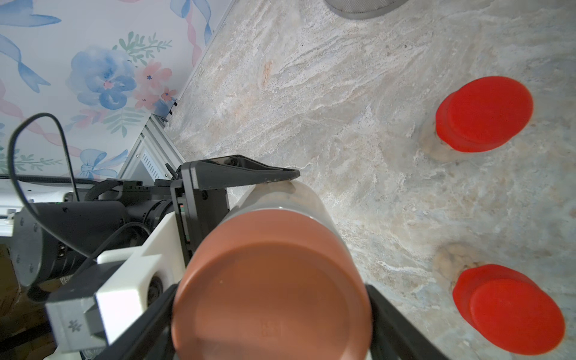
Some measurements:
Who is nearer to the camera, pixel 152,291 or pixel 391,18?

pixel 152,291

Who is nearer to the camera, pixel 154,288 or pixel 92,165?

pixel 154,288

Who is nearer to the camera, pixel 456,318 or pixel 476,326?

pixel 476,326

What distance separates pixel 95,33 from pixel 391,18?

60.3 centimeters

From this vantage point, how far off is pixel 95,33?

43.4 centimeters

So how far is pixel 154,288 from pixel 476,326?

29.6 centimeters

